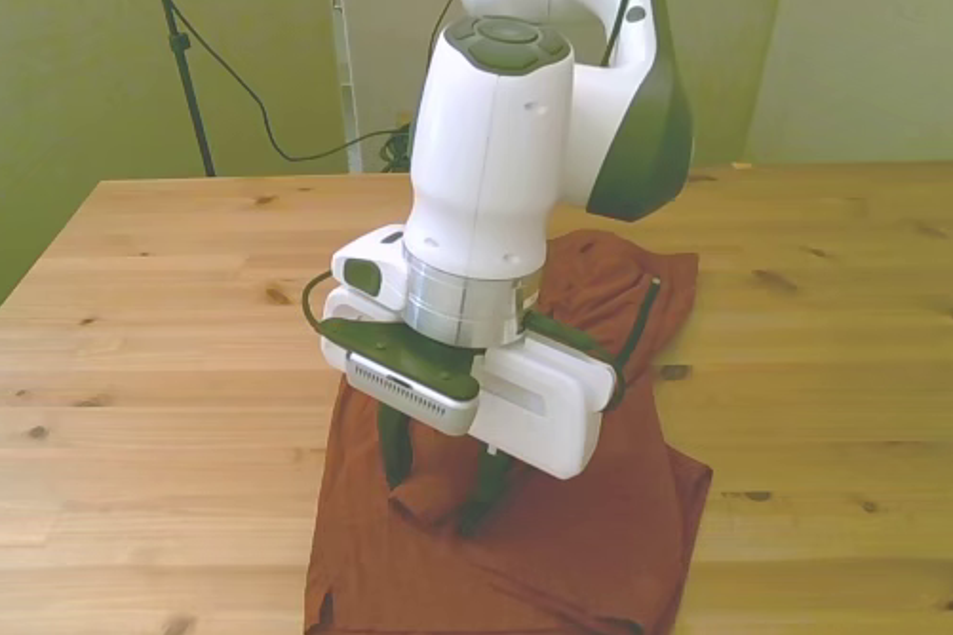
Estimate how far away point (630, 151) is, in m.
0.46
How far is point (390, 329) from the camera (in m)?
0.50
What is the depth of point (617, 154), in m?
0.47
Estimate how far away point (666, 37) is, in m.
0.52
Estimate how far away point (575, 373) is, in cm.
43.4
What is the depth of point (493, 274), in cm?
42.0
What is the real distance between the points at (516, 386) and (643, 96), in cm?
19.7
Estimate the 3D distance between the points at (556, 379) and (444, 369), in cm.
7.8
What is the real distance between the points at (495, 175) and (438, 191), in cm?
3.4
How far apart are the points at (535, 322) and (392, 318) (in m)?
0.09
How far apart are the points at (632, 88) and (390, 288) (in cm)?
19.7
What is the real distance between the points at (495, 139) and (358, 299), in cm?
16.0
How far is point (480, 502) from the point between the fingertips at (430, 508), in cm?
5.9
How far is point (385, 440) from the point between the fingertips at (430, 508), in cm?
6.4
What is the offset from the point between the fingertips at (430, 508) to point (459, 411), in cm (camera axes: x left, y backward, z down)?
-1.8, 6.8, -8.8
